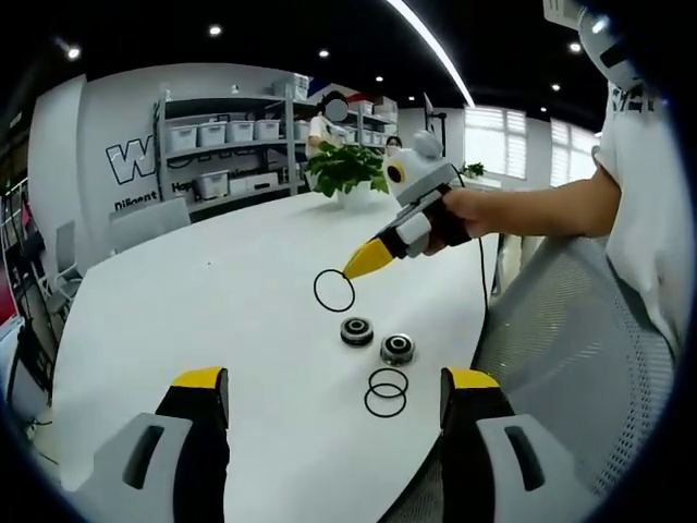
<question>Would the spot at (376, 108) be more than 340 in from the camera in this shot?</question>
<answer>No</answer>
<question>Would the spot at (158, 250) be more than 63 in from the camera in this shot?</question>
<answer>No</answer>
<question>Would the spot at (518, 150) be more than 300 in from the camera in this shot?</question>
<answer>No</answer>
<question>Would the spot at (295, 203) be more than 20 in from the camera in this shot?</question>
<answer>Yes</answer>
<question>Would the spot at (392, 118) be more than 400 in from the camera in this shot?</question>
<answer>No</answer>
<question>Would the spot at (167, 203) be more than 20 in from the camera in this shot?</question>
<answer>Yes</answer>
